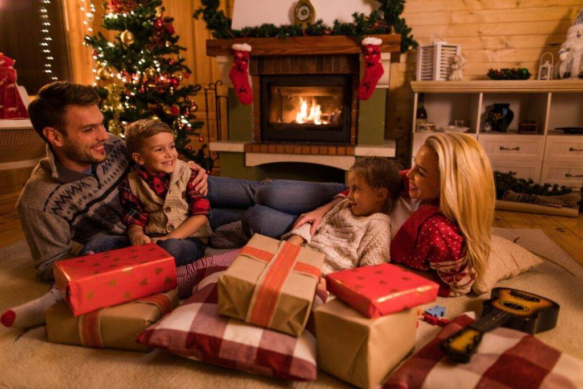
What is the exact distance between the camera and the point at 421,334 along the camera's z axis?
1.30 m

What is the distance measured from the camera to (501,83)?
3.14 metres

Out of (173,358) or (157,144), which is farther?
(157,144)

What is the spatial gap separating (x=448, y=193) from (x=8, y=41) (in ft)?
12.3

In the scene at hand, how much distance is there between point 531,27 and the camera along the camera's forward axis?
3.41m

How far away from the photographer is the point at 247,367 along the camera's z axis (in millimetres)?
1069

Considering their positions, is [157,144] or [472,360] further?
[157,144]

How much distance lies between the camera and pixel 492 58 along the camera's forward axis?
3.52m

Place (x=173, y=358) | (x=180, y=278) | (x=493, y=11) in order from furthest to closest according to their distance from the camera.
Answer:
(x=493, y=11), (x=180, y=278), (x=173, y=358)

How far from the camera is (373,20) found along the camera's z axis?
10.0 feet

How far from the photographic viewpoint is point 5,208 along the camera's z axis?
3111mm

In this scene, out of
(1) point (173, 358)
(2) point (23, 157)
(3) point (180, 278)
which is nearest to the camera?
(1) point (173, 358)

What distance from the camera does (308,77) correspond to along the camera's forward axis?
3369 millimetres

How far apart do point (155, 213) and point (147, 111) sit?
5.95ft

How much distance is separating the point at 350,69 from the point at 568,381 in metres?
2.73

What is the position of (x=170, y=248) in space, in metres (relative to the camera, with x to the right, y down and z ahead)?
(-0.47, 0.21, 1.59)

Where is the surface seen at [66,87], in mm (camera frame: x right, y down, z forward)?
(-873, -416, 1595)

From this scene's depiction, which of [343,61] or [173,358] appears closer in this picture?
[173,358]

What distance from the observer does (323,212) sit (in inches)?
71.6

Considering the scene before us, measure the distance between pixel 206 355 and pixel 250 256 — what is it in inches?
11.1

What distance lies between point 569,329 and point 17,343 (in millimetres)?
1756

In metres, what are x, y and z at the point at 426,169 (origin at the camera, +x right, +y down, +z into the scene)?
(0.48, -0.09, 1.45)

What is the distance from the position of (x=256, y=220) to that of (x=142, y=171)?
53 centimetres
